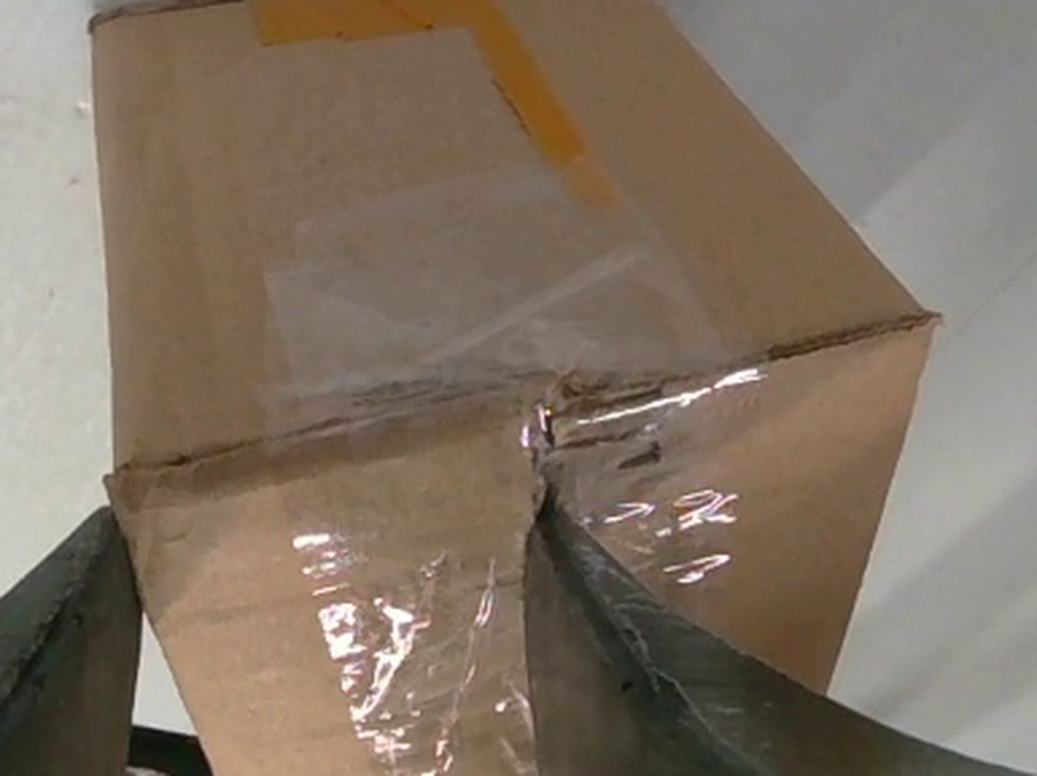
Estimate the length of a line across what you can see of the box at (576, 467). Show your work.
True span ≈ 10.0 cm
Endpoints: (127, 530), (906, 421)
Span in the image = sqrt((906 - 127)^2 + (530 - 421)^2) = 787 px
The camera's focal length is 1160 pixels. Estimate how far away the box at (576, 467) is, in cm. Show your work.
Distance from the camera = focal length * true span / span in the image = 1160 * 10.0 / 787 = 14.7 cm
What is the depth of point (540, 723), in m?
0.133
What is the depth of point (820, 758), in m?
0.072
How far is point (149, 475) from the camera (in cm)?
13.0
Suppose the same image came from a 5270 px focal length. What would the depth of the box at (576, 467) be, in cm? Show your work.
Distance from the camera = focal length * true span / span in the image = 5270 * 10.0 / 787 = 67.0 cm
